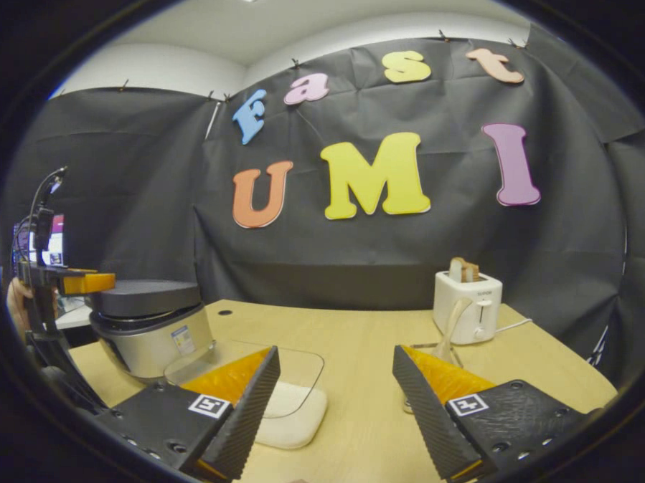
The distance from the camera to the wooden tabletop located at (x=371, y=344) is 485 millimetres.
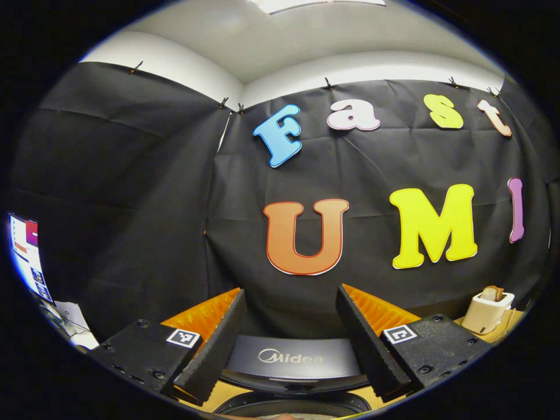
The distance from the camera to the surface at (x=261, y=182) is 738 millimetres.
